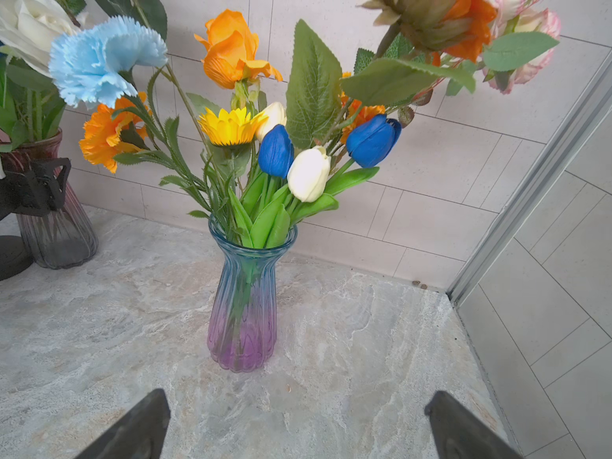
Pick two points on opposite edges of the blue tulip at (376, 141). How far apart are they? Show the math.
True size ~ 3.1 cm
Edges: (361, 125), (388, 153)
Apparent size = sqrt((388 - 361)**2 + (153 - 125)**2) = 39 px
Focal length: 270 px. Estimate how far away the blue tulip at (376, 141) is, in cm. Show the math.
Distance from the camera = focal length * true size / apparent size = 270 * 3.1 / 39 = 21.5 cm
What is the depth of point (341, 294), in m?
0.560
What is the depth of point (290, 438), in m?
0.343
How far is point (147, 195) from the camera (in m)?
0.626
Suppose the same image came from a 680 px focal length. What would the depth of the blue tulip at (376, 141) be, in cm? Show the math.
Distance from the camera = focal length * true size / apparent size = 680 * 3.1 / 39 = 54.1 cm
